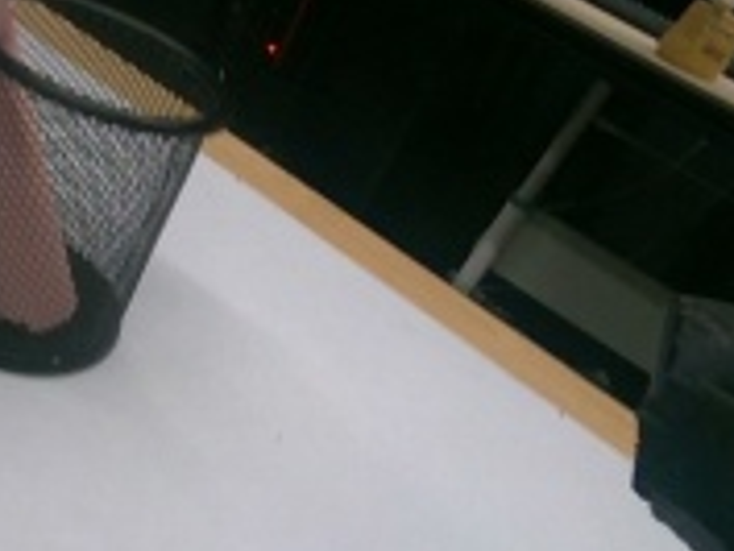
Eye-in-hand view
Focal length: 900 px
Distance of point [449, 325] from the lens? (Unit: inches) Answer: About 20.3 in from the camera.
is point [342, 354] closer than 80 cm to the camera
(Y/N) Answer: Y
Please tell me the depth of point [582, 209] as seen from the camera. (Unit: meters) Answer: Looks like 1.810 m.
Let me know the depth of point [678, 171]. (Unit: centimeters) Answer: I'd estimate 175.6 cm.
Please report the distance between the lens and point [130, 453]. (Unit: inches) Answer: 10.8 in, roughly.
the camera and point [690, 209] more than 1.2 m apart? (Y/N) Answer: Y
